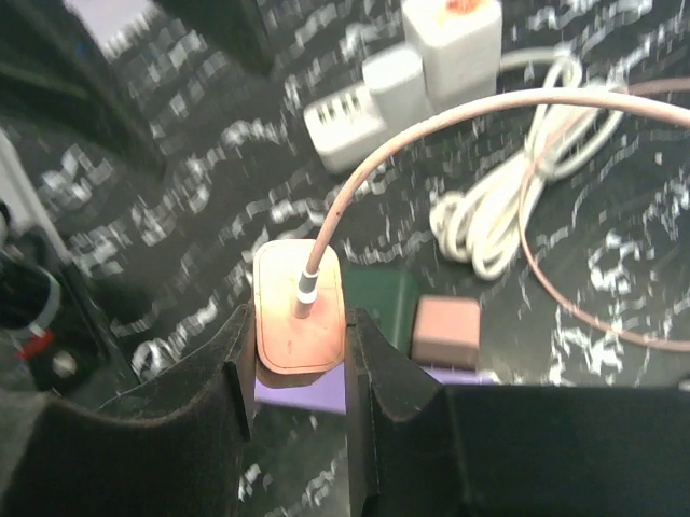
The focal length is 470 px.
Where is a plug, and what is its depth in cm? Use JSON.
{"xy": [300, 341], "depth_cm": 13.8}
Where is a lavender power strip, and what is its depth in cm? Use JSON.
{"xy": [319, 397], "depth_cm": 29.4}
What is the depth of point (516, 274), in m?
0.337
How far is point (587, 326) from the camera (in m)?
0.312
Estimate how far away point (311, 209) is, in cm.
40.5
